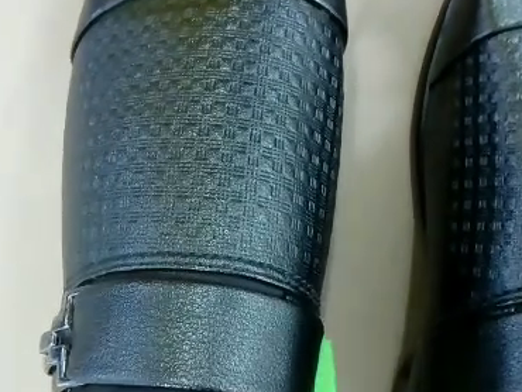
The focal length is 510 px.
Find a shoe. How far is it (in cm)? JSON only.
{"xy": [205, 106], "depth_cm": 11.4}
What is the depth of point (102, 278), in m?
0.109
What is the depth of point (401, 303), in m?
0.196
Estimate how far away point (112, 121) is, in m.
0.118
